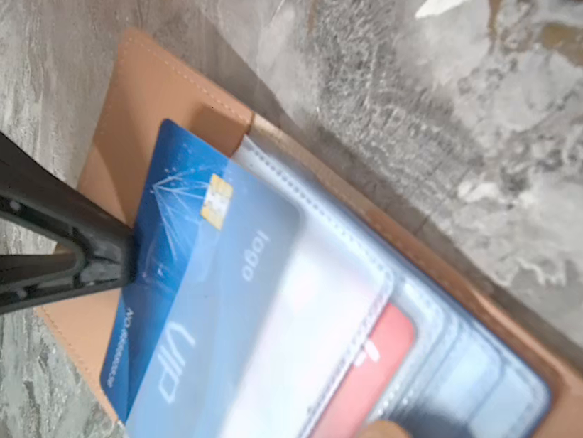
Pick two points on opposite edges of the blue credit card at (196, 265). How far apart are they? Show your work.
Physical span ~ 8.1 cm
Opposite edges: (131, 437), (235, 163)
Apparent span = sqrt((235 - 131)**2 + (437 - 163)**2) = 293 px
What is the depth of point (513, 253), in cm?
8.4
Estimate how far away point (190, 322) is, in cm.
12.3
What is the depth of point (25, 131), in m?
0.265
